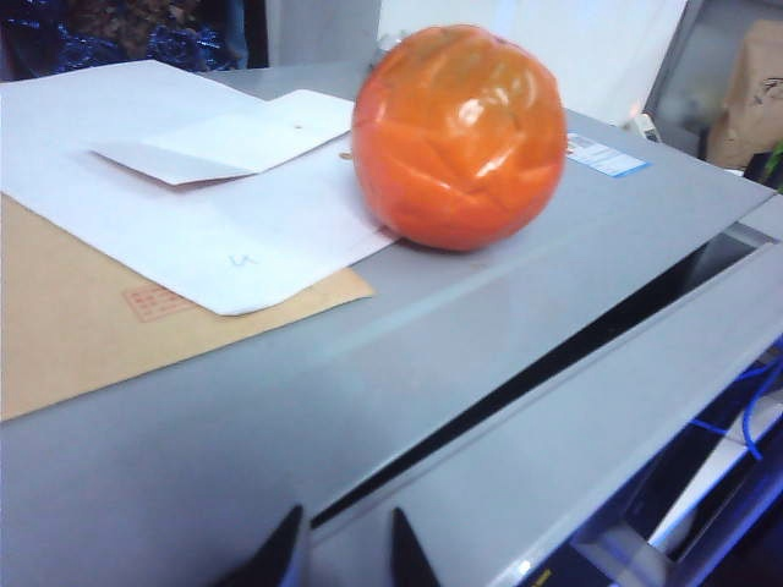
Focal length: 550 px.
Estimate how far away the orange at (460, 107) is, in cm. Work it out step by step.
Real size ~ 7.3 cm
Opposite edges: (460, 25), (460, 251)
Apparent size = 251 - 25 = 226 px
Distance = focal length * real size / apparent size = 550 * 7.3 / 226 = 17.8 cm
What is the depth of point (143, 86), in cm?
29.6
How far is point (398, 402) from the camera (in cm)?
14.4
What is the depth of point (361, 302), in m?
0.175
